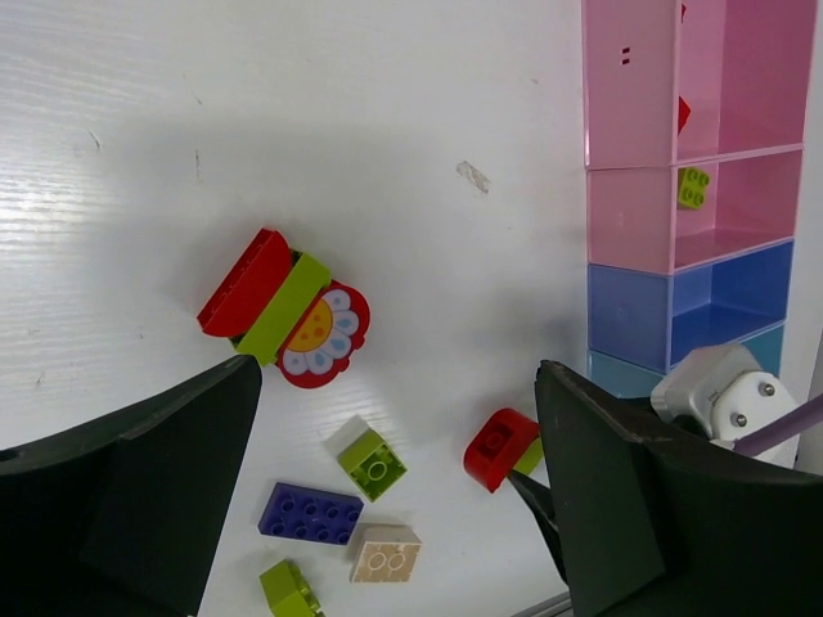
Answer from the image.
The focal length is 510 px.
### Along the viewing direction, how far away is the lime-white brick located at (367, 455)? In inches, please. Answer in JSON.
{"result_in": 12.7}

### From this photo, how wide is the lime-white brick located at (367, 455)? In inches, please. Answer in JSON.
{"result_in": 1.3}

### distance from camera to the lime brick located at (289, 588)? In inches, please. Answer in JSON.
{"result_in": 12.3}

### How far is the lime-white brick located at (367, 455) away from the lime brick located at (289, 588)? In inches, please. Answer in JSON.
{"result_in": 3.7}

